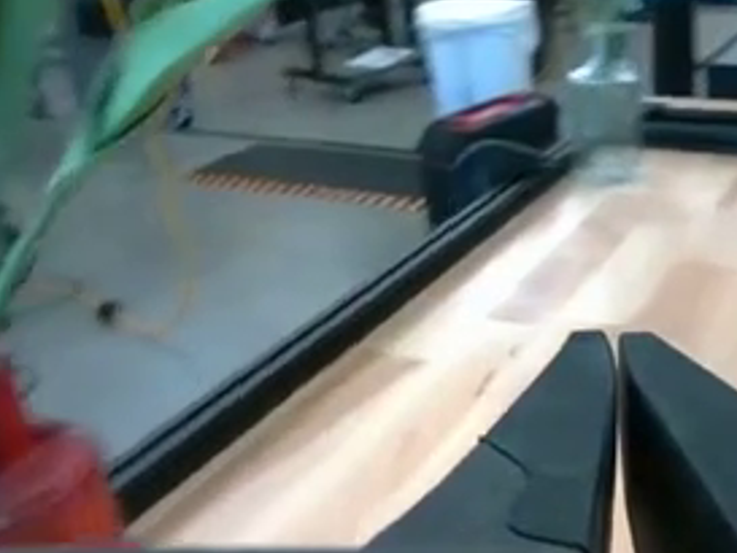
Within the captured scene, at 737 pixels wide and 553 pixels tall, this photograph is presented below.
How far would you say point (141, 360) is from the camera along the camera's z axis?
2345 millimetres

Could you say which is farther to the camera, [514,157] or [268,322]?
[268,322]

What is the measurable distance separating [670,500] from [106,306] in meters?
2.679

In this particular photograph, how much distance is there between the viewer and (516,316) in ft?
1.693

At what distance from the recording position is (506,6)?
10.352ft

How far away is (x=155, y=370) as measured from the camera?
2290 mm

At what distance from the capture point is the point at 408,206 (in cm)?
304.2

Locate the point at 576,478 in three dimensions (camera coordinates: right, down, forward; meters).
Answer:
(0.016, 0.016, 0.067)

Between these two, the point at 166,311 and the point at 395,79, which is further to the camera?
the point at 395,79

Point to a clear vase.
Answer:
(606, 87)

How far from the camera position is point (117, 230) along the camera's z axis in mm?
3250

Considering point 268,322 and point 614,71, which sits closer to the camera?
point 614,71

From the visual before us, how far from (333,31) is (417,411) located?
17.096 ft

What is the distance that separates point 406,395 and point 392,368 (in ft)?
0.100

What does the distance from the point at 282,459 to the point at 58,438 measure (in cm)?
14.5

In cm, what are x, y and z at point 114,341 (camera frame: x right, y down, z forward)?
(-64.4, 16.4, 246.6)

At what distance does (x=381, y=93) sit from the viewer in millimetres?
4582

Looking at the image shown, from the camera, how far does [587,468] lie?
0.069 m
